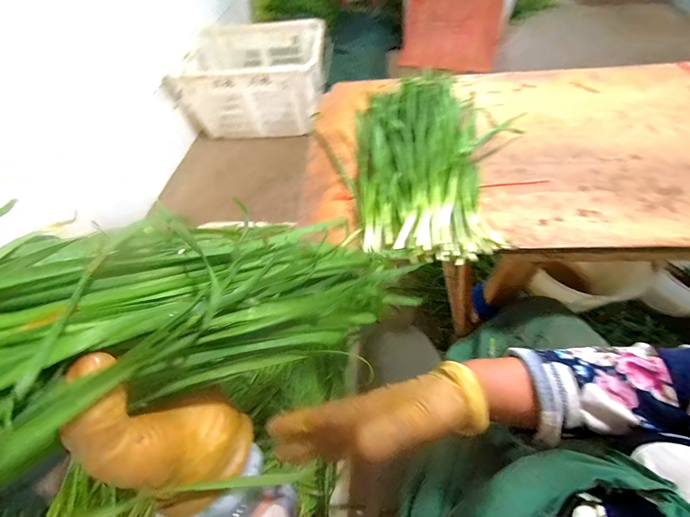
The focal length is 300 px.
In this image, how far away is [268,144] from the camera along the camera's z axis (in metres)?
1.482

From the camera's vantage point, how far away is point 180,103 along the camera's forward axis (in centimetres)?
150.1

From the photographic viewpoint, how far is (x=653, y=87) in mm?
588

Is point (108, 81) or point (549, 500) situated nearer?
point (549, 500)

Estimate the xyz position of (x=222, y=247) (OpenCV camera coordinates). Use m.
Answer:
(-0.090, -0.008, 0.219)

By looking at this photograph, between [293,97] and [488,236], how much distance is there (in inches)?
51.13

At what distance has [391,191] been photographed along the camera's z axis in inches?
17.33

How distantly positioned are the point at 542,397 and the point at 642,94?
26.99 inches

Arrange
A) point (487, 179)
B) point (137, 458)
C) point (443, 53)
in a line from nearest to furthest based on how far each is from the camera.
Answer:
point (137, 458) < point (487, 179) < point (443, 53)

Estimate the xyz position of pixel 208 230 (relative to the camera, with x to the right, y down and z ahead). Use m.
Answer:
(-0.106, -0.022, 0.232)

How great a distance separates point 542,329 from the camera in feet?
1.587

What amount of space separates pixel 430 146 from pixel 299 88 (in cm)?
116.0

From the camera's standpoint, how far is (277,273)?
0.239 metres

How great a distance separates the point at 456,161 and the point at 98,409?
0.473 meters

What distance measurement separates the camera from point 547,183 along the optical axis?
18.64 inches

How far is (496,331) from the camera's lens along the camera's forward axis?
0.519m

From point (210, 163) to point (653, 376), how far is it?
1.591 meters

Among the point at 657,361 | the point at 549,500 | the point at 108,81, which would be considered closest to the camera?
the point at 549,500

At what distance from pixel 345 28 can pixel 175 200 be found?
1698 millimetres

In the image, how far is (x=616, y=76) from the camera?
24.23 inches

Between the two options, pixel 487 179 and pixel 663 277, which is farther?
pixel 663 277

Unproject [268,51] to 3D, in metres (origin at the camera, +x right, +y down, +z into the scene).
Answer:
(-0.429, -1.150, 1.663)

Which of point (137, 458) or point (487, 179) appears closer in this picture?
point (137, 458)
